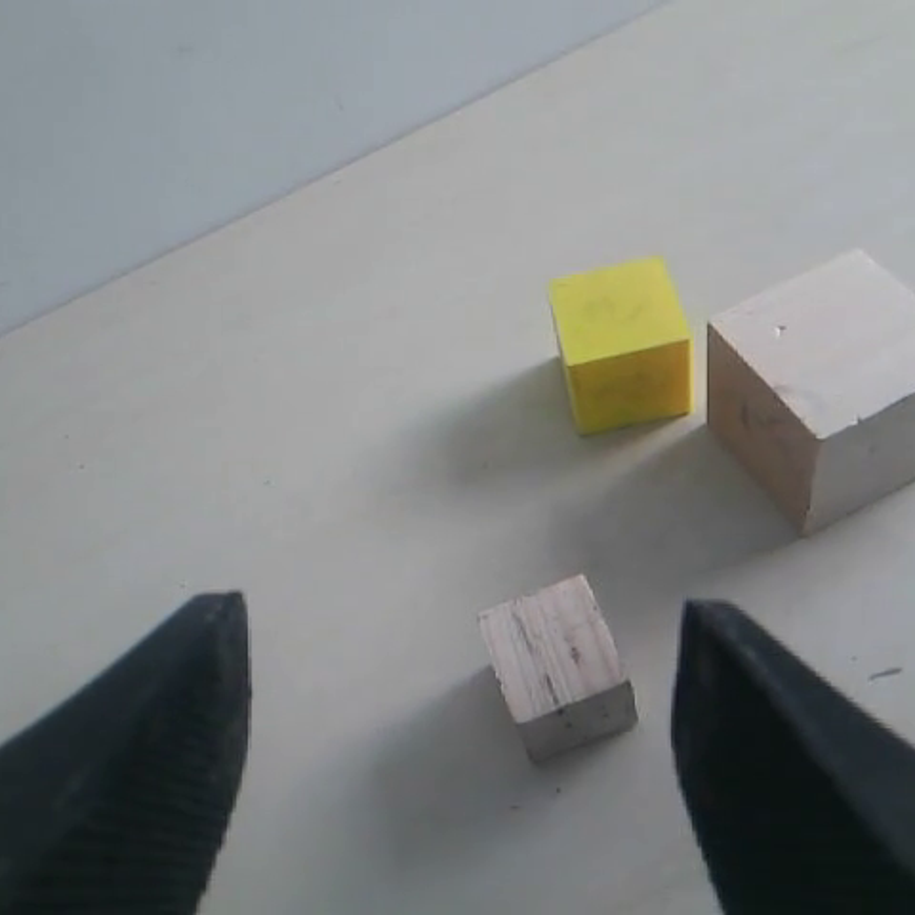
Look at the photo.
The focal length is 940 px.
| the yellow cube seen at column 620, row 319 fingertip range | 35.9 cm |
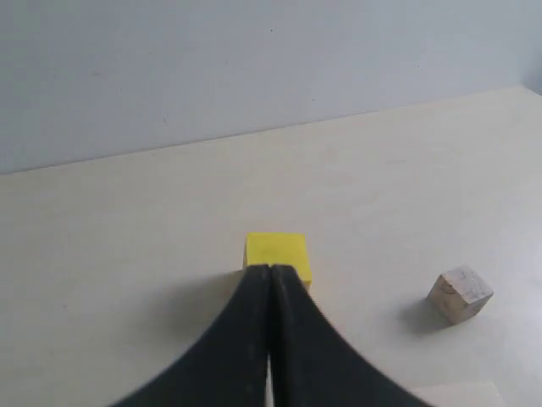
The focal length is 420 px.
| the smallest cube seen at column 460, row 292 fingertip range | 36.8 cm |
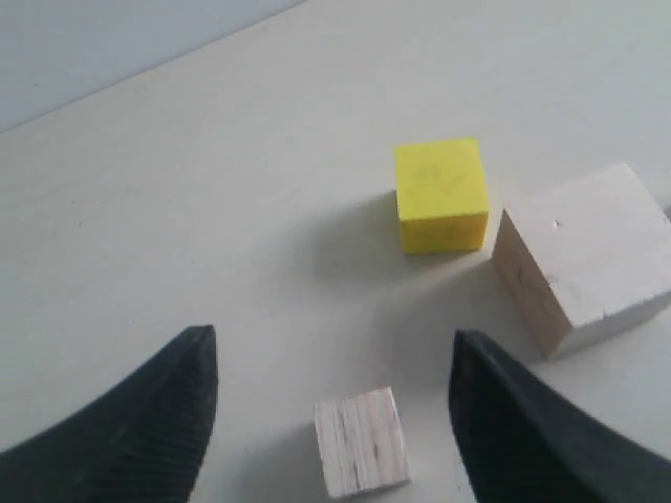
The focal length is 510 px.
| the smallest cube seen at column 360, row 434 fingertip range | 20.6 cm |
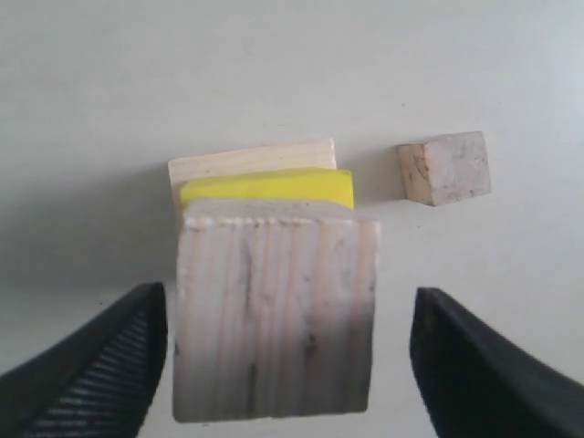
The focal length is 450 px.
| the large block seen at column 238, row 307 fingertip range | 2.1 cm |
